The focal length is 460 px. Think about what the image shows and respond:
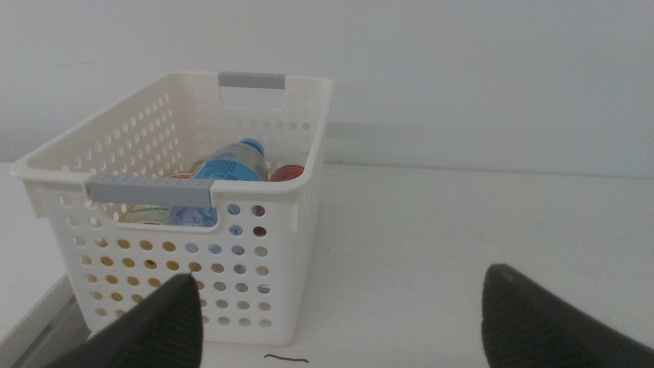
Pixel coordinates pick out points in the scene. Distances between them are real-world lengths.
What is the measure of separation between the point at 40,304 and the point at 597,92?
0.641 meters

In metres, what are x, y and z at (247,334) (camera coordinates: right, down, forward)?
(-0.058, 0.111, 0.341)

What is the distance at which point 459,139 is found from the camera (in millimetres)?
628

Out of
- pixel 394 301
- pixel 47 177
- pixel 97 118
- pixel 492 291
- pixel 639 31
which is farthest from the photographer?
pixel 639 31

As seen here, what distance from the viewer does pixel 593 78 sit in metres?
0.574

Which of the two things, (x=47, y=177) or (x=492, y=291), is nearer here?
(x=492, y=291)

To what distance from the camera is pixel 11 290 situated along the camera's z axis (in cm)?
38.9

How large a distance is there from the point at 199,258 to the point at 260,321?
0.069 metres

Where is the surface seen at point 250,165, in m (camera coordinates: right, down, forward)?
(-0.066, -0.016, 0.399)

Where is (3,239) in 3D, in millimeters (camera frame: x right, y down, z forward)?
(-319, 55, 458)

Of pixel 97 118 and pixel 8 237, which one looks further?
pixel 8 237

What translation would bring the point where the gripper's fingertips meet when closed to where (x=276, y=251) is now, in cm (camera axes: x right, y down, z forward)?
(-3.6, 1.2, 17.5)

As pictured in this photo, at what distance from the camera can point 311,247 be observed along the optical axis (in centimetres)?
46.0

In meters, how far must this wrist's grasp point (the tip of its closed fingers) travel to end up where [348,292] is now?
0.295

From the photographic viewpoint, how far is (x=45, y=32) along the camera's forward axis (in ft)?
1.977

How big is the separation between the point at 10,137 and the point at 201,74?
379 millimetres

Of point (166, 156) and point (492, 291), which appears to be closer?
point (492, 291)

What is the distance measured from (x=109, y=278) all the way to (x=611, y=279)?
42.6 centimetres

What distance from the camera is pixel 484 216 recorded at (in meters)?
0.527

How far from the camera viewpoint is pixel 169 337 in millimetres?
97

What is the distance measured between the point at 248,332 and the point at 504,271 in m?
0.264

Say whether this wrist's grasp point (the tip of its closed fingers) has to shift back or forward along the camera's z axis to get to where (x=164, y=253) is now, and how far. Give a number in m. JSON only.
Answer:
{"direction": "forward", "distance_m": 0.177}

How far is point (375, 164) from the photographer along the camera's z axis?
0.656m

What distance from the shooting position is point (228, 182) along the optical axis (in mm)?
268

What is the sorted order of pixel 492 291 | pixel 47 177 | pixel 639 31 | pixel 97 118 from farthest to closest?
pixel 639 31
pixel 97 118
pixel 47 177
pixel 492 291

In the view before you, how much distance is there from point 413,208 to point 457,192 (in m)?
0.073

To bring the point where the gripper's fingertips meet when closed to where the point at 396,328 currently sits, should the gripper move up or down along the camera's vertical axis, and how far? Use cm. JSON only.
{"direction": "down", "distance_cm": 8.4}
